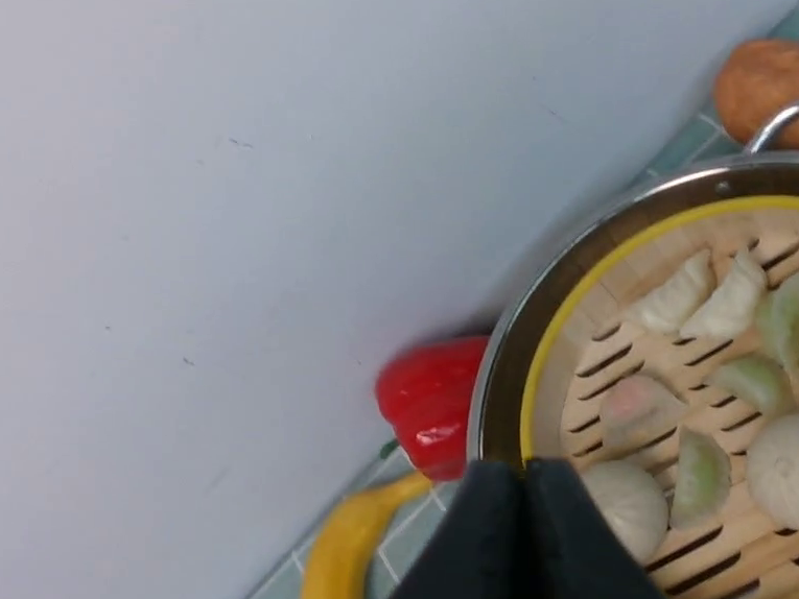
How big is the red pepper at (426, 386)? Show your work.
Real size: about 6.9 cm
Edge pixels: (412, 465), (435, 344)
Size in the image = sqrt((435 - 412)^2 + (465 - 344)^2) = 123 px
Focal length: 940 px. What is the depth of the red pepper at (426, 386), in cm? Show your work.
Depth = focal length * real size / size in the image = 940 * 6.9 / 123 = 52.7 cm
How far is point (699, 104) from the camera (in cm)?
58.8
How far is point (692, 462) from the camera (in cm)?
45.7
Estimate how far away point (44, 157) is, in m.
0.34
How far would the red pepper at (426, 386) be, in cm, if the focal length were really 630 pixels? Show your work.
Depth = focal length * real size / size in the image = 630 * 6.9 / 123 = 35.3 cm
